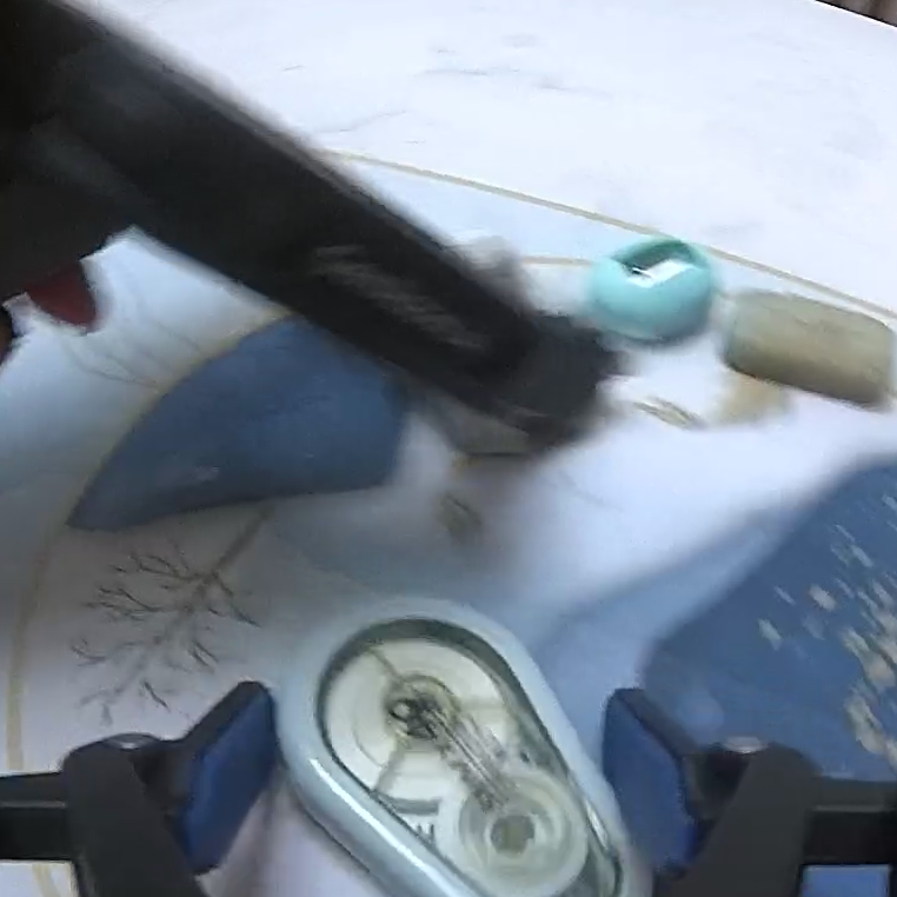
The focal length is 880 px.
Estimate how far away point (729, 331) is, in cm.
24.7
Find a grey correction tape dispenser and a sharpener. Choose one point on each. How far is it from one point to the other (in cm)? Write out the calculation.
Grey correction tape dispenser: pixel (453, 757), depth ≈ 14.2 cm
Sharpener: pixel (653, 292), depth ≈ 24.8 cm
Difference in the image plane ≈ 12.0 cm
Depth difference = 24.8 - 14.2 = 10.6 cm
Total distance = sqrt(difference in the image plane^2 + depth difference^2) = sqrt(12.0^2 + 10.6^2) = 16.0 cm
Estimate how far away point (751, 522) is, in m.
0.21
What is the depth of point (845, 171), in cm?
32.1
